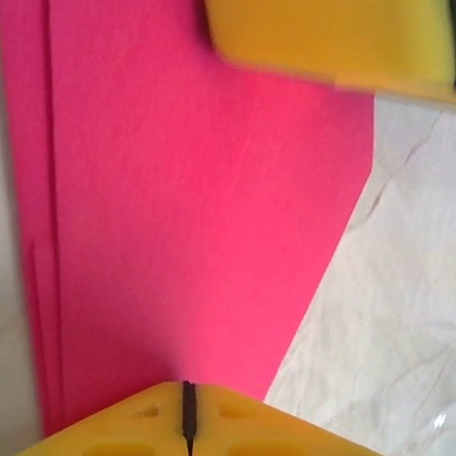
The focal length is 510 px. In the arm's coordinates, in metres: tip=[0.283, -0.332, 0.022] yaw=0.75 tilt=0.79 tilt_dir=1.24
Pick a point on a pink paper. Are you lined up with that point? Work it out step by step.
Pink paper: pixel (211, 177)
Going straight down, the gripper lands at: (175, 406)
Offset right in the picture ~ 0.007 m
Offset up in the picture ~ 0.043 m
Picture right, in the arm's axes = (cos(yaw), sin(yaw)) = (cos(0.75), sin(0.75)) = (0.732, 0.682)
Picture up, in the arm's axes = (-sin(yaw), cos(yaw)) = (-0.682, 0.732)
Move = offset right * picture right + offset up * picture up = 0.007 * (0.732, 0.682) + 0.043 * (-0.682, 0.732) = (-0.024, 0.036) m
Target = tip + move = (0.283, -0.332) + (-0.024, 0.036) = (0.259, -0.296) m
Distance to move = sqrt((-0.024)**2 + 0.036**2) = 0.043 m
Lined up (within 0.02 m)? 0.043 >= 0.02, so no
